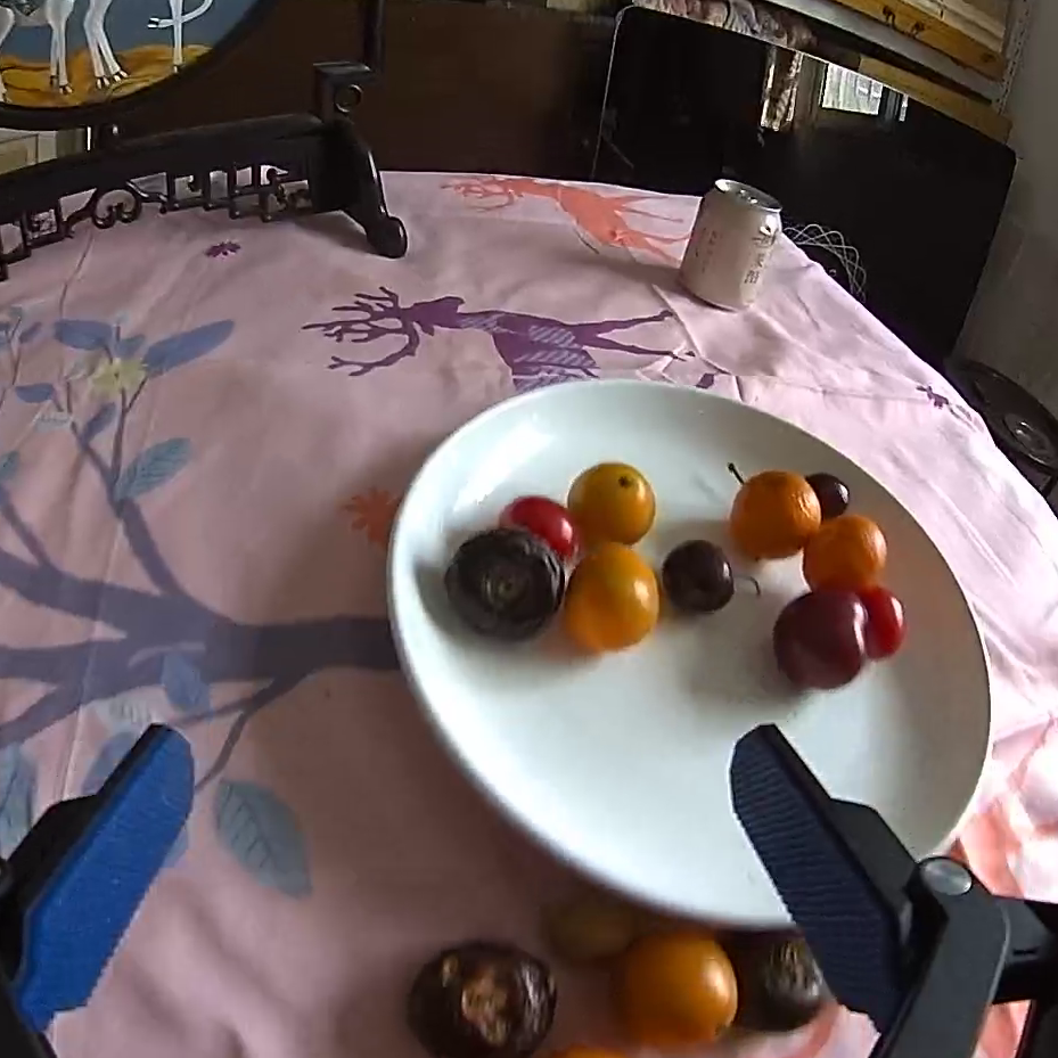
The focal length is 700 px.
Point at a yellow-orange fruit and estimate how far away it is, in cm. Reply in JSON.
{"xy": [609, 596], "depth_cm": 23.3}
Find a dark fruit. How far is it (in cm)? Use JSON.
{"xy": [483, 1002], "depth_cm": 15.4}
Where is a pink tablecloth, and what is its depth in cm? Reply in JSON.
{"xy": [26, 608], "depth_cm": 23.8}
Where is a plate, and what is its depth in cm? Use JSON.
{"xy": [687, 814], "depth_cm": 21.0}
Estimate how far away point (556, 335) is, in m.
0.41
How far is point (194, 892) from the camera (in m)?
0.18
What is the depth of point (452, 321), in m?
0.41
